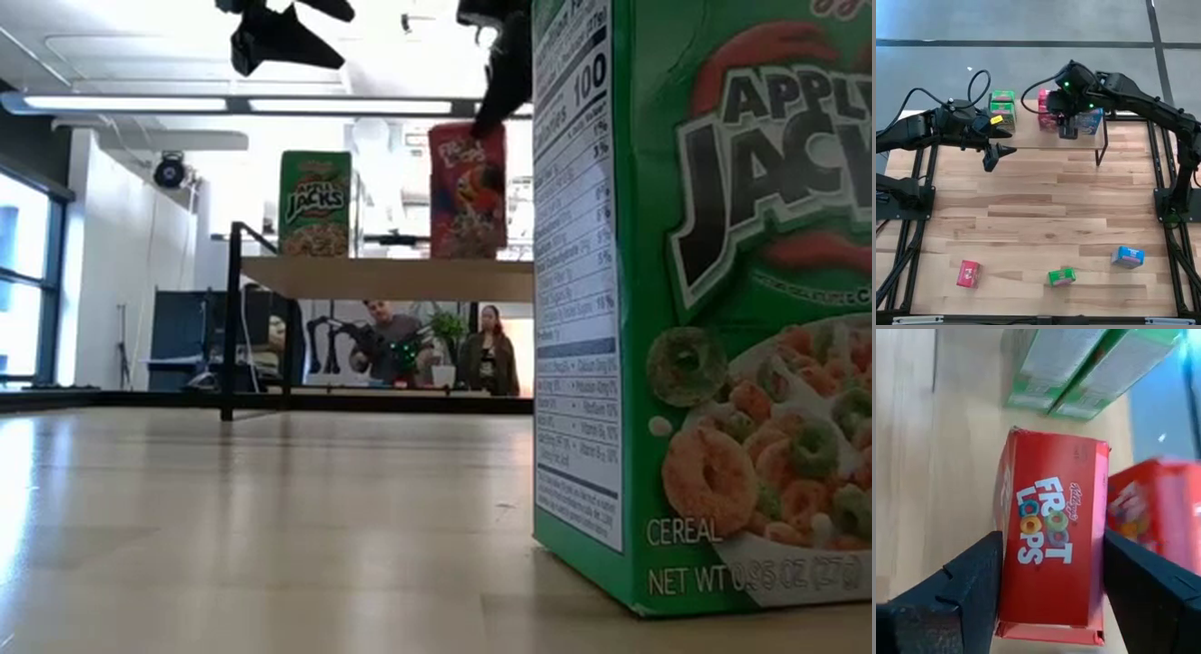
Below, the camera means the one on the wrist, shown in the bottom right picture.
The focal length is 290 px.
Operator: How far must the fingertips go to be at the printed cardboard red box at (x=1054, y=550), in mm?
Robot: 16
